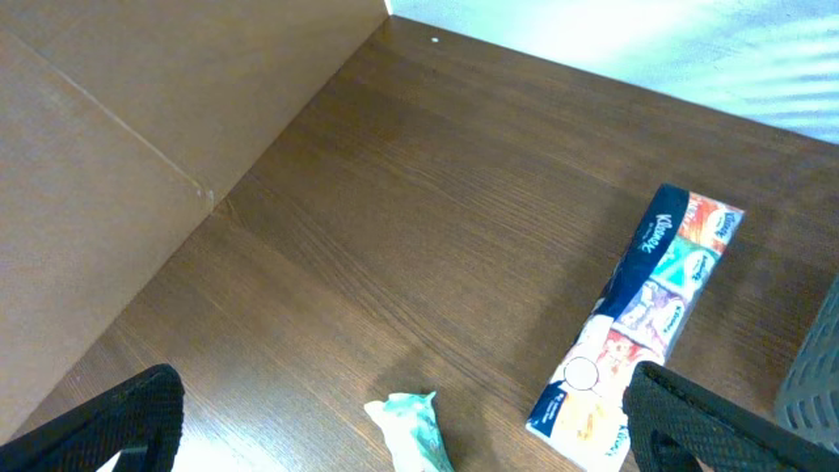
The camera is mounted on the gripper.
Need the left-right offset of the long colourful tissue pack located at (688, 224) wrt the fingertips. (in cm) right: 24.4
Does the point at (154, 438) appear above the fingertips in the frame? no
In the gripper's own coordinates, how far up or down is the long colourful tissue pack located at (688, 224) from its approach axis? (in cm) down: 8.7
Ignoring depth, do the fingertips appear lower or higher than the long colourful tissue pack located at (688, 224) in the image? lower
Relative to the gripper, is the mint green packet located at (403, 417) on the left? yes
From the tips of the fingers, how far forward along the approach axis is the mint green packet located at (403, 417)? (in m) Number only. 0.197
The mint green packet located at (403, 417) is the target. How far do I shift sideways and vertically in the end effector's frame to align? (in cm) left: 1.5, down: 23.7
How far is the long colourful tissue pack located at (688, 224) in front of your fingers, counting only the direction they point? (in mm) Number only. 280
